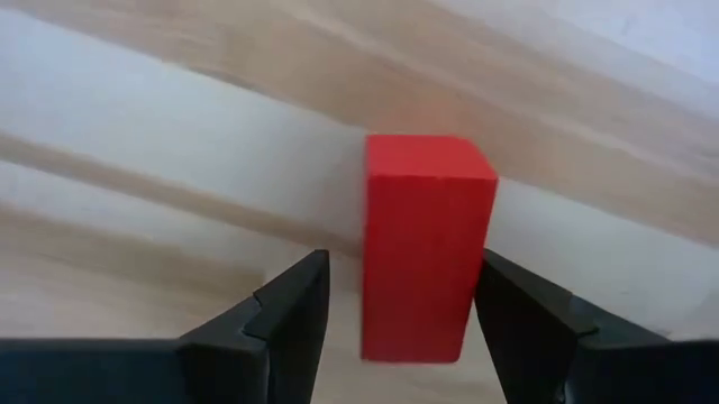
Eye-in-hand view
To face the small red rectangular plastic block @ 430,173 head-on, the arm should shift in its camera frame up.
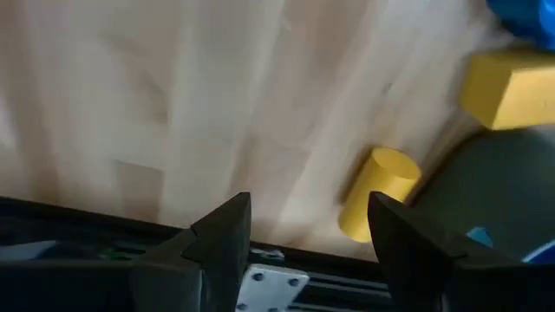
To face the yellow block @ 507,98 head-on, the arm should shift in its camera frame up.
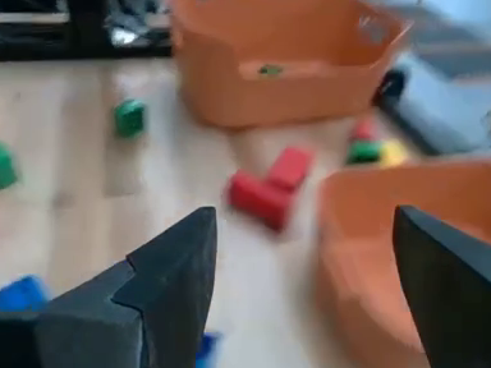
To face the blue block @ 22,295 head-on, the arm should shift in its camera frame down.
